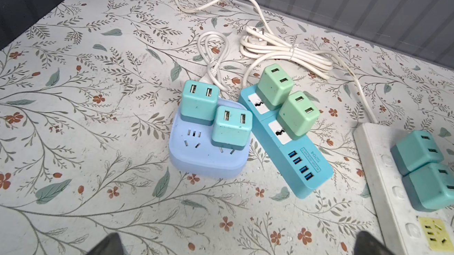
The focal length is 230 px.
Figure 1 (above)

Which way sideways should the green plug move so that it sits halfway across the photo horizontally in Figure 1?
Left
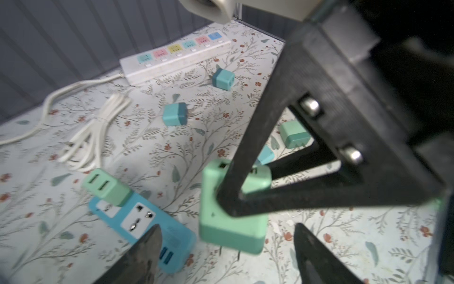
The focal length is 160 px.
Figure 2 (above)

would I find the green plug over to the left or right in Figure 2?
Left
